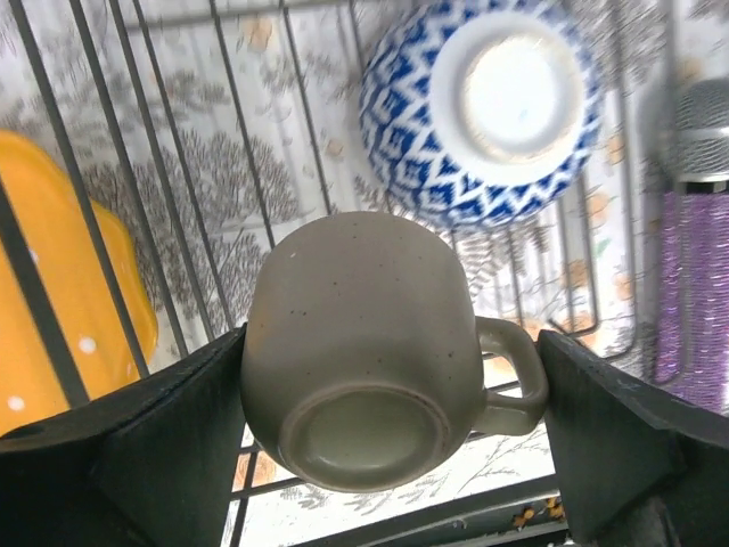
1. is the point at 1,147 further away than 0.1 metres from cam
yes
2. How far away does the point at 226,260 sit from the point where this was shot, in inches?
10.6 inches
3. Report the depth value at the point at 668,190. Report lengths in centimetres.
26.9 centimetres
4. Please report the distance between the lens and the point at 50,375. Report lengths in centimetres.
26.4 centimetres
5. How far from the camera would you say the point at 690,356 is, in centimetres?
27.0 centimetres
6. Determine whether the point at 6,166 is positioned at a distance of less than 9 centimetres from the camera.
no
